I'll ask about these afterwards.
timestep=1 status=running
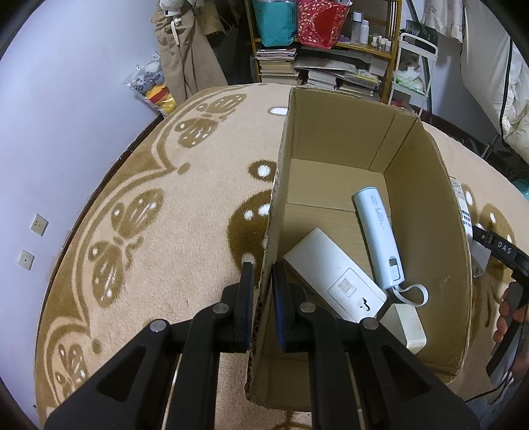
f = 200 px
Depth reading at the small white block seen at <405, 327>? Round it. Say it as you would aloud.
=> Twelve centimetres.
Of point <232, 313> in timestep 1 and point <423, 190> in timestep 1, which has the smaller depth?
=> Point <232, 313> in timestep 1.
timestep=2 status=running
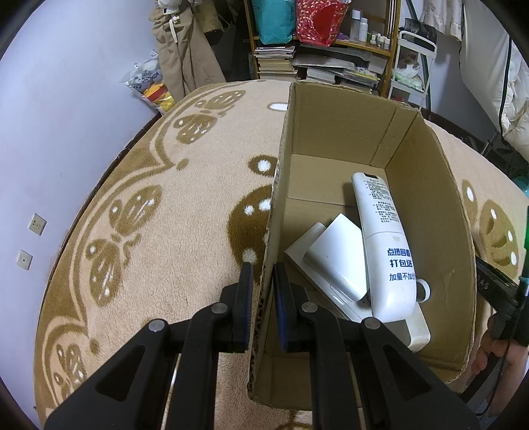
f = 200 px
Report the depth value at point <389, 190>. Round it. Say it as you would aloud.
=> Twenty-three centimetres.
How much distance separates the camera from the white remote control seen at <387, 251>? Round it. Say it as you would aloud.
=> Thirteen centimetres.
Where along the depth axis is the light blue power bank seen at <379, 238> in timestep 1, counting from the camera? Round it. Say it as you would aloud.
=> Eighteen centimetres.
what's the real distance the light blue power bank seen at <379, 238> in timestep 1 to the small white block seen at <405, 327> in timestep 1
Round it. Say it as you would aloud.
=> Ten centimetres.
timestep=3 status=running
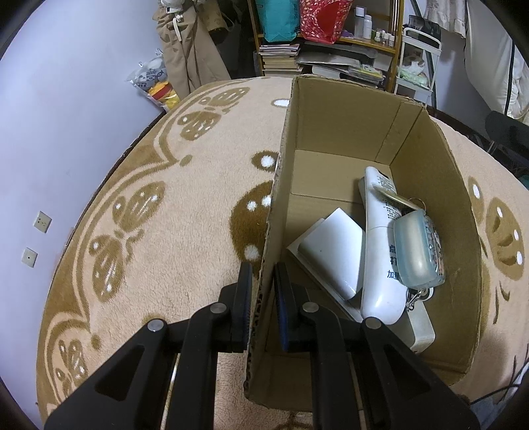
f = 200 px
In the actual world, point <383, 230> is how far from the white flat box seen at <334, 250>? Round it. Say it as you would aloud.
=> Four centimetres.
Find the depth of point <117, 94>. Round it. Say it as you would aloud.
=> Seventy-two centimetres.
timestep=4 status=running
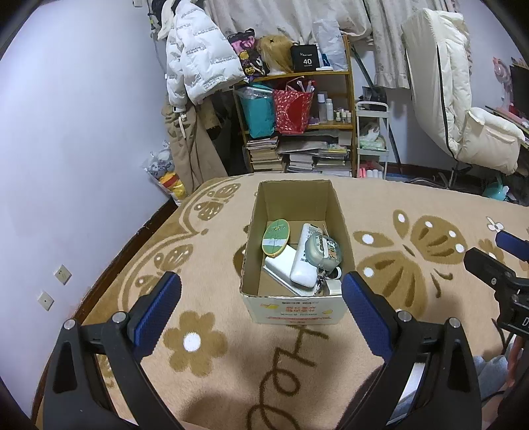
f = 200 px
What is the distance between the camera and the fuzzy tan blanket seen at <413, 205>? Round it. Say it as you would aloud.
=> Forty-four centimetres.
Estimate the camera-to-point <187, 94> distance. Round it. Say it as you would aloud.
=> Ninety-two centimetres.
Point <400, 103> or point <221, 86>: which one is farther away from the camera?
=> Point <400, 103>.
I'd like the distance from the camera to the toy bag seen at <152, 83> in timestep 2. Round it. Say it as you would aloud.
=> Seventy-eight centimetres.
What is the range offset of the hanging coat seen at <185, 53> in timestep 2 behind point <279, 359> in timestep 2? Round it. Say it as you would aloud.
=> Fifty-six centimetres.
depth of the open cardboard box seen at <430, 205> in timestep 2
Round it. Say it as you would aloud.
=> Fourteen centimetres.
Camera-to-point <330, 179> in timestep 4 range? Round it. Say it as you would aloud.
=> Sixty centimetres.
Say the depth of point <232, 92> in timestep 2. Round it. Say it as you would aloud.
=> Forty centimetres.
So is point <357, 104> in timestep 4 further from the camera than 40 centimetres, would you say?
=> Yes.
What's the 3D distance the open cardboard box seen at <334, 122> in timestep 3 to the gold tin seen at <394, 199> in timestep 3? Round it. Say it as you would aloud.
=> Eleven centimetres.
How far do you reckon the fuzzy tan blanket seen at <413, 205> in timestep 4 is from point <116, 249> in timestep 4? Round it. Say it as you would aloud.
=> One hundred forty-six centimetres.
